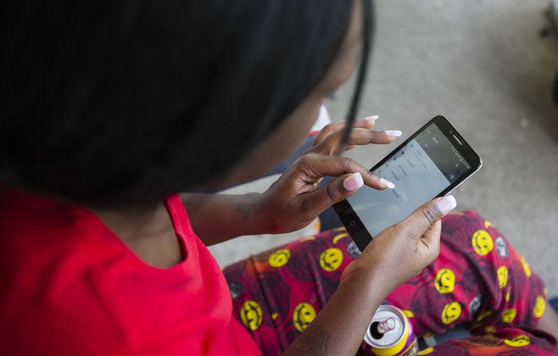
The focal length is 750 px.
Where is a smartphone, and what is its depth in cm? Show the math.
Pixel: (410, 178)
Opposite edges: (347, 228), (462, 138)
Size in pixels = sqrt((462 - 347)^2 + (228 - 138)^2) = 146 px
Physical size ≈ 13.8 cm
Depth = focal length * physical size / size in pixels = 750 * 13.8 / 146 = 70.9 cm
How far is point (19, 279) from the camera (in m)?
0.501
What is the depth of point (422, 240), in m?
0.661
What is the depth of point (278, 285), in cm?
71.8
